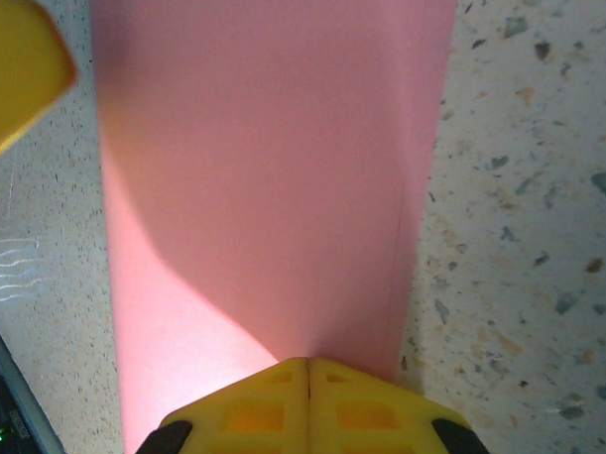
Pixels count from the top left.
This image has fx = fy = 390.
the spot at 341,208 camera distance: 0.082 m
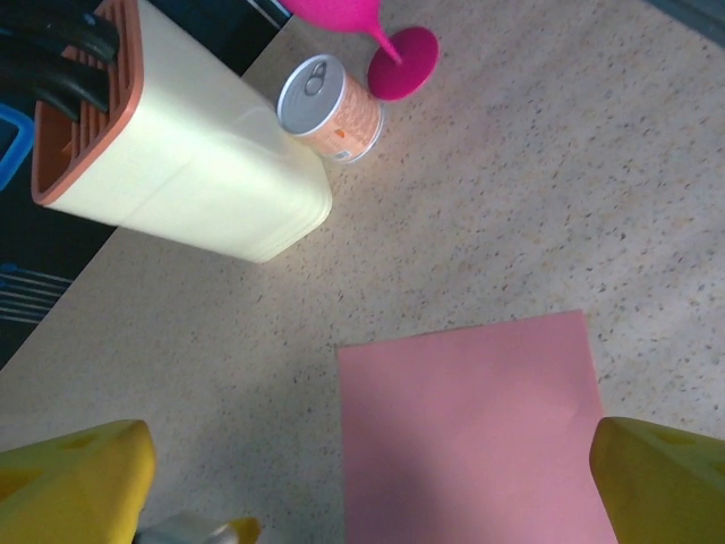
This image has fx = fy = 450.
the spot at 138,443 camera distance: 0.090 m
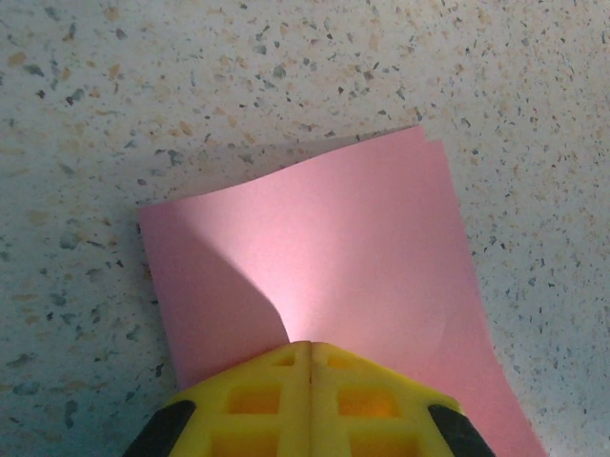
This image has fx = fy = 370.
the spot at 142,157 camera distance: 0.082 m
